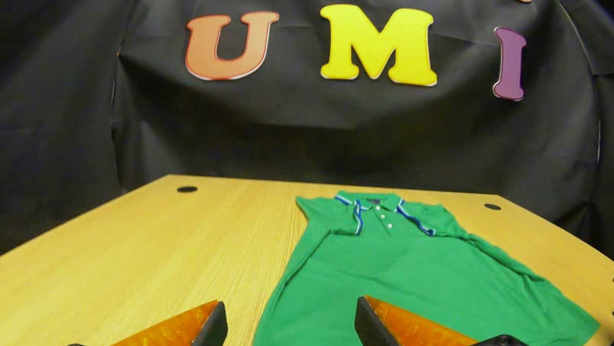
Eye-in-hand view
Which is nearer to us in this shot, point (225, 44) or the wooden table at (133, 261)?
(A) point (225, 44)
(B) the wooden table at (133, 261)
(B)
Depth reading at the green polo shirt at (392, 285)?
(A) 13.7 centimetres
(B) 6.9 centimetres
(C) 27.3 centimetres
(C)
Need depth of point (223, 210) from the camera.
(A) 80.2 centimetres
(B) 19.2 centimetres
(C) 30.9 centimetres
(D) 49.7 centimetres
(D)
Answer this for the image: point (160, 46) closer to the camera than point (348, 280)?
(A) No
(B) Yes
(A)
Of the two, point (268, 292) and point (467, 245), which is closest to the camera?
(A) point (268, 292)
(B) point (467, 245)
(A)
